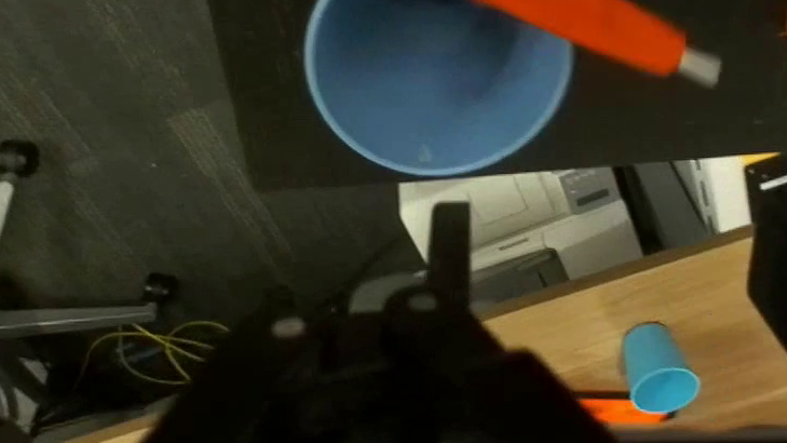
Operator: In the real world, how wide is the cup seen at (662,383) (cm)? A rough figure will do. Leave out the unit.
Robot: 8
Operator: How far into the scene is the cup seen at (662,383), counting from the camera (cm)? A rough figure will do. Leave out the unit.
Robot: 94
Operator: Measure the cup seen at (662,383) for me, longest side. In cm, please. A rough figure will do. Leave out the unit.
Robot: 11
